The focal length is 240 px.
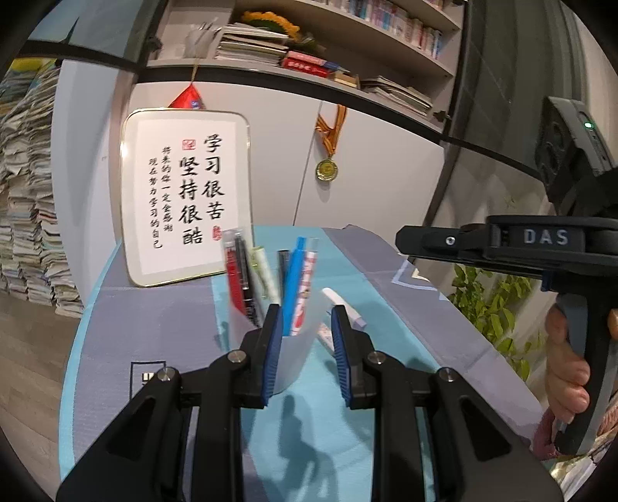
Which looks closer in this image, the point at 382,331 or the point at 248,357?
the point at 248,357

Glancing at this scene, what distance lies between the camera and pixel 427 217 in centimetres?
89.9

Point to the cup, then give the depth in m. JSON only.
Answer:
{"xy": [293, 358], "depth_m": 0.173}

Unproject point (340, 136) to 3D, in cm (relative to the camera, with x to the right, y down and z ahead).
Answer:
(8.7, -32.9, 61.7)

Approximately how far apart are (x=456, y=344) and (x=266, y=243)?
37.1 cm

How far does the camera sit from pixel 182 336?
0.710 feet

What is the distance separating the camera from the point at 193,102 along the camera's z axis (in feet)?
1.307

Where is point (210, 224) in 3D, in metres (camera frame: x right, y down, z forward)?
(-0.137, -0.038, 0.306)

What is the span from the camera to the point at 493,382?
22.5 centimetres

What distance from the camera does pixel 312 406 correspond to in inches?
7.38

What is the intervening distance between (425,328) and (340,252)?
0.221 metres

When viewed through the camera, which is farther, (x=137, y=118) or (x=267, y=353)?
(x=137, y=118)

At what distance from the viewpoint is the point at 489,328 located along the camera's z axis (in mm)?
549

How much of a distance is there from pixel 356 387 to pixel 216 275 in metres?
0.293

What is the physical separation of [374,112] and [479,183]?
0.477 metres

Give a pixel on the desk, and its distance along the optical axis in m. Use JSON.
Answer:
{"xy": [162, 321], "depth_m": 0.223}

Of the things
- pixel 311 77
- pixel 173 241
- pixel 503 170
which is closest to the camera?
pixel 173 241

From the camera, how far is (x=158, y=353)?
7.35 inches

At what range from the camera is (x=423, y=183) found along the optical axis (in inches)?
31.23
